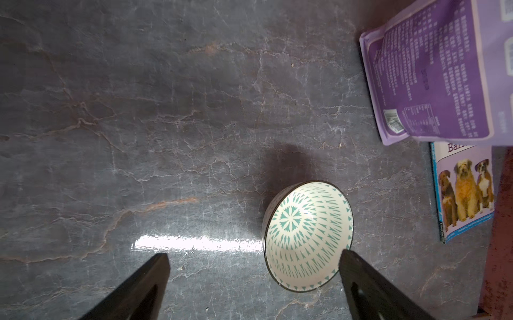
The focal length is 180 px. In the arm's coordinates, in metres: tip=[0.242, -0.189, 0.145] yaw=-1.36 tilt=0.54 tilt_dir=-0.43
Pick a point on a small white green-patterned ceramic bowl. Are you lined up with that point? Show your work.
Small white green-patterned ceramic bowl: pixel (307, 228)
Spot straight below the gripper: (217, 197)
Gap right in the image ~ 0.119 m
Gap up in the image ~ -0.047 m
Image right, in the arm's axes = (cos(yaw), sin(yaw)) = (cos(-1.36), sin(-1.36)) = (0.209, -0.978)
Image up, in the arm's axes = (-sin(yaw), cos(yaw)) = (0.978, 0.209)
Move = gap right * image right + gap up * image up = 0.119 * (0.209, -0.978) + (-0.047) * (0.978, 0.209) = (-0.021, -0.126) m
Target = tip + move = (0.242, -0.189) + (-0.021, -0.126) = (0.221, -0.315) m
Distance to move = sqrt((-0.021)**2 + (-0.126)**2) = 0.128 m
Lined up (within 0.02 m)? 0.128 >= 0.02, so no
